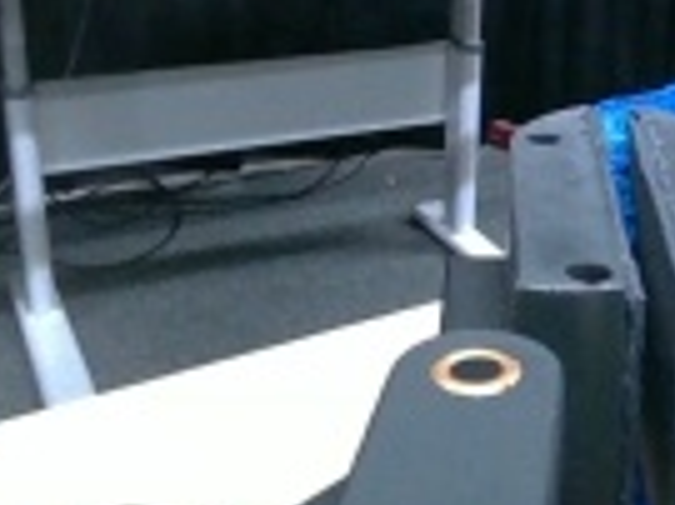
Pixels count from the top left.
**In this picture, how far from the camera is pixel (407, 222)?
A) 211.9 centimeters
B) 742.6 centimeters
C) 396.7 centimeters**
A

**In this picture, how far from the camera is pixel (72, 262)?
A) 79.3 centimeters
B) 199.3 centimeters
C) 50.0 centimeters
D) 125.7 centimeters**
B

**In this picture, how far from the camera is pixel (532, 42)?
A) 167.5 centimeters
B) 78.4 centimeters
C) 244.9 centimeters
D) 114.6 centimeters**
C

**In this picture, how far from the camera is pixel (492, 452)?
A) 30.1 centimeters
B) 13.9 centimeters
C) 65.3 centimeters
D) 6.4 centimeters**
D

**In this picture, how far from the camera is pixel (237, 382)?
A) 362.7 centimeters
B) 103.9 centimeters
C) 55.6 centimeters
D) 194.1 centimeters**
C

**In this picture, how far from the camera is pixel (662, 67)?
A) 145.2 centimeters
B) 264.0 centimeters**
B

